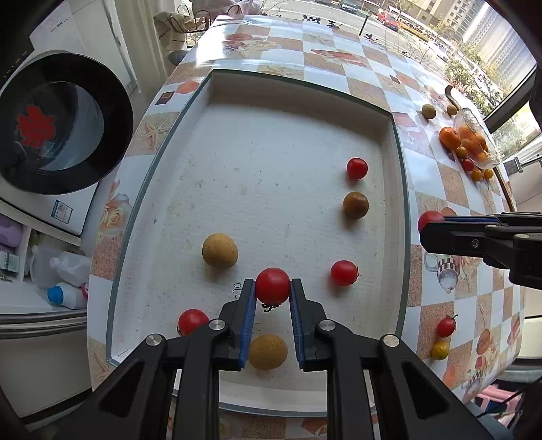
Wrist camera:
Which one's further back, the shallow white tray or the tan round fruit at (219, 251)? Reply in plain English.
Out of the shallow white tray and the tan round fruit at (219, 251), the one further from the camera is the shallow white tray.
